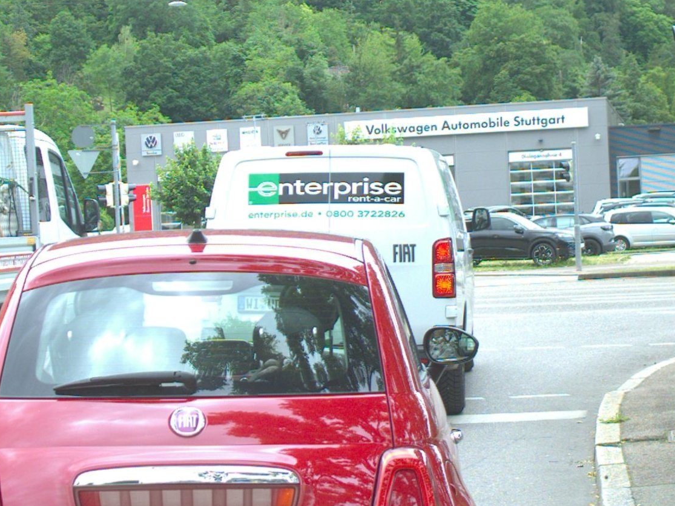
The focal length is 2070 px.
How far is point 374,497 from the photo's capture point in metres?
5.28

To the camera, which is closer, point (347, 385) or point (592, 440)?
point (347, 385)

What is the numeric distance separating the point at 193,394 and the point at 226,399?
4.15ft

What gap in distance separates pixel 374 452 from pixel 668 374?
42.5ft

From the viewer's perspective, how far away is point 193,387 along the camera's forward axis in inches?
243

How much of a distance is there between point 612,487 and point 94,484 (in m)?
6.61

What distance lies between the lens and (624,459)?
12.0 m

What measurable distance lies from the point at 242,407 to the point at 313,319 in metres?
1.13

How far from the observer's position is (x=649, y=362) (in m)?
19.5

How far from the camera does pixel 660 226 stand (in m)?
78.6

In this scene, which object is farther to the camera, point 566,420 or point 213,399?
point 566,420

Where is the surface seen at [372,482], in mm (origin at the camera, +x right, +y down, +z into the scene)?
(90, 586, 5334)

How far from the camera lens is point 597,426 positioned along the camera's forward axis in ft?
47.7

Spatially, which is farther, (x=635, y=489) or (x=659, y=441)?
(x=659, y=441)

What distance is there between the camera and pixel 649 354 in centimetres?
2002

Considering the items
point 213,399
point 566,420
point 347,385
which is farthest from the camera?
point 566,420

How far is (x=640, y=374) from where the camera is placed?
720 inches

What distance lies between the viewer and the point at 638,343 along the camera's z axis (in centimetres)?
2150

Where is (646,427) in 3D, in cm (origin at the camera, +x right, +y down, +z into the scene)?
(198, 111, 1339)

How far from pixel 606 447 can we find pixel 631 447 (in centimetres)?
98

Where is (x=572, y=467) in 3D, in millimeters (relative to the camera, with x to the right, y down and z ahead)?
(1403, 1275, 12453)

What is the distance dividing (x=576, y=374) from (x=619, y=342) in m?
3.24

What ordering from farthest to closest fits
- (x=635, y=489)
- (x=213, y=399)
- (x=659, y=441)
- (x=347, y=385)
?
(x=659, y=441), (x=635, y=489), (x=213, y=399), (x=347, y=385)
